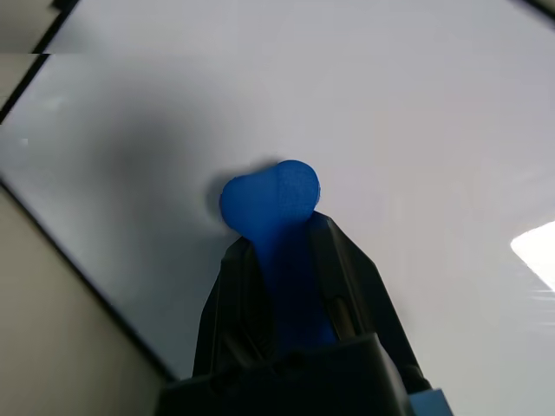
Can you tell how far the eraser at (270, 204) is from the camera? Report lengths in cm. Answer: 12.1 cm
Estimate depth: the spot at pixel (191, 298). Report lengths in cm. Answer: 16.8 cm
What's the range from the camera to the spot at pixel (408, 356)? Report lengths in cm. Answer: 7.3 cm
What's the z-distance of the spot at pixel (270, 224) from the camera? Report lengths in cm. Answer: 12.1 cm
